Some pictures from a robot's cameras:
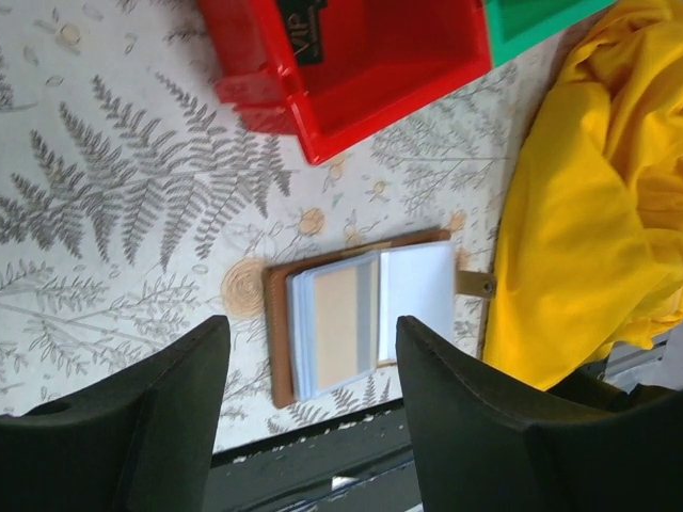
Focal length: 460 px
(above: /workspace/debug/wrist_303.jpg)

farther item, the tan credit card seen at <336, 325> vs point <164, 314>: The tan credit card seen at <336, 325>.
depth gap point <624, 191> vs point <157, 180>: 4.8 inches.
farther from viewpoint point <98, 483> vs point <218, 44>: Point <218, 44>.
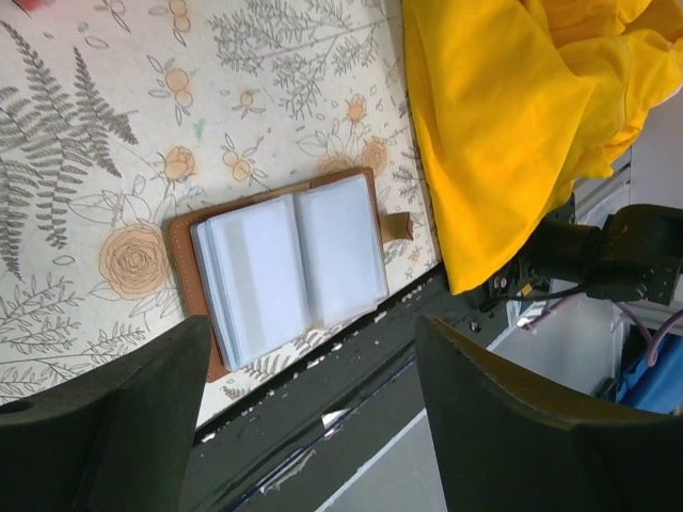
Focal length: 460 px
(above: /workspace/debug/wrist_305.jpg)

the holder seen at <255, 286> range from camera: 11.0 inches.
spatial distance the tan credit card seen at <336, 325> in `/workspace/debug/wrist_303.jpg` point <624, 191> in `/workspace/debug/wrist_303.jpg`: 9.6 inches.
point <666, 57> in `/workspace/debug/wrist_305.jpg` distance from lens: 16.5 inches.
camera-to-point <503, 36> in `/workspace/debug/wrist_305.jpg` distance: 12.3 inches.
